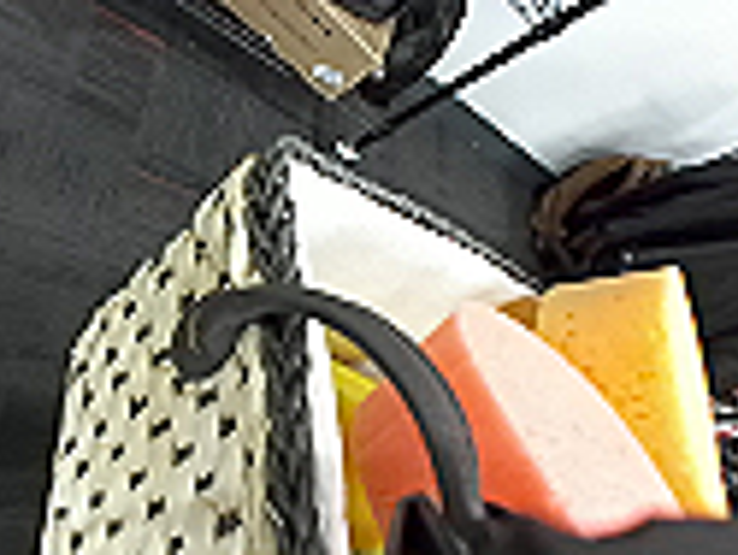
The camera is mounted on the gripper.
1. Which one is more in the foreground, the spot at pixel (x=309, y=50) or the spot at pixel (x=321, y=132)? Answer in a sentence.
Between the spot at pixel (x=321, y=132) and the spot at pixel (x=309, y=50), the nearer to the camera turns out to be the spot at pixel (x=309, y=50).
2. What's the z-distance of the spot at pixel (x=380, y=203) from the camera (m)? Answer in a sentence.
The z-distance from the camera to the spot at pixel (x=380, y=203) is 0.38 meters.
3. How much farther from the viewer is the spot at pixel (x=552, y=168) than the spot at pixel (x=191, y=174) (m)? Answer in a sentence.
The spot at pixel (x=552, y=168) is farther from the camera than the spot at pixel (x=191, y=174) by 0.94 meters.
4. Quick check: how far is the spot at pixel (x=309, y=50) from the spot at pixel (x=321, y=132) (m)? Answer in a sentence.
A string stretched from the spot at pixel (x=309, y=50) to the spot at pixel (x=321, y=132) would measure 0.37 meters.
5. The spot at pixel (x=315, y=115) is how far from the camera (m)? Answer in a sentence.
From where the picture was taken, the spot at pixel (x=315, y=115) is about 1.32 meters away.
